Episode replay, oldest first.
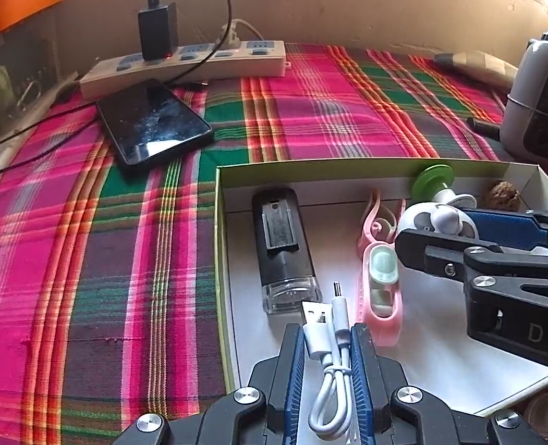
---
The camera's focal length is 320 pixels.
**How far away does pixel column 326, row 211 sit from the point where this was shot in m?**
0.192

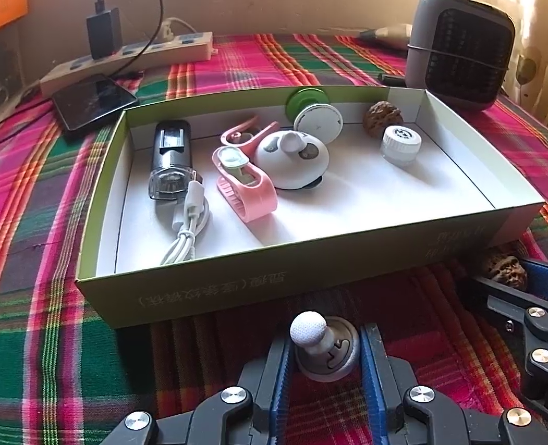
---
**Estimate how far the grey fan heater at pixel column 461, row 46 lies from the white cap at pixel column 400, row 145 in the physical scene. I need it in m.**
0.169

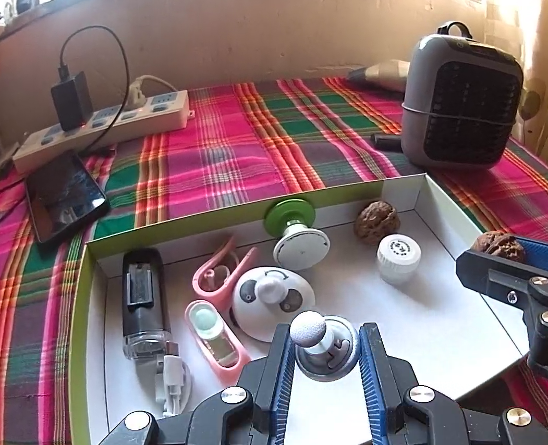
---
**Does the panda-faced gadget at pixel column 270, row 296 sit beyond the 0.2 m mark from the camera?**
Nope

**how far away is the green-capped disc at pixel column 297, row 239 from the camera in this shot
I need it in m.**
0.178

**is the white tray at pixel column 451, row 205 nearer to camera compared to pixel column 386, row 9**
Yep

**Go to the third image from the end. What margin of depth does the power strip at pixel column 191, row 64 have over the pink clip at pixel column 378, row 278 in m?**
0.186

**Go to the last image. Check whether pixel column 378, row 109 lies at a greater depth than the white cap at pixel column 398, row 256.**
Yep

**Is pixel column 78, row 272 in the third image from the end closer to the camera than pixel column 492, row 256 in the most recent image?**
Nope

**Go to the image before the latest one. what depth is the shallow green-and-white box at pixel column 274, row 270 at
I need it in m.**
0.118

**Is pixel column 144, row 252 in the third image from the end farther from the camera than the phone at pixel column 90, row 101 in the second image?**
Nope

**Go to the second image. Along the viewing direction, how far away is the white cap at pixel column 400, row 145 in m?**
0.200

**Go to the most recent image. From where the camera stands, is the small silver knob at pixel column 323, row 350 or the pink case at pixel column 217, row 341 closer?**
small silver knob

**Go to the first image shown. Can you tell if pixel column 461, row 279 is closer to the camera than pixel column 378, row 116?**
Yep

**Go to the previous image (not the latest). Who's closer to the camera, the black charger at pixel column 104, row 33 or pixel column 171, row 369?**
pixel column 171, row 369

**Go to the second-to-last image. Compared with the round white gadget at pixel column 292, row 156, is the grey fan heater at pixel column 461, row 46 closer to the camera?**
Nope

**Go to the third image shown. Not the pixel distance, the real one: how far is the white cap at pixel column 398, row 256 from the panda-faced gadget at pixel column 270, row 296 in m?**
0.079

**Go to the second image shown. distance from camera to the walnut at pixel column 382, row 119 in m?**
0.218

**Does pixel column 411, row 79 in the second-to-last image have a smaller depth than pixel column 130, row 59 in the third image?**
Yep

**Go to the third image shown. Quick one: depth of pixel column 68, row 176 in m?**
0.286

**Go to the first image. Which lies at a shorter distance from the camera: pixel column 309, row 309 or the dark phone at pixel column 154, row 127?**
pixel column 309, row 309

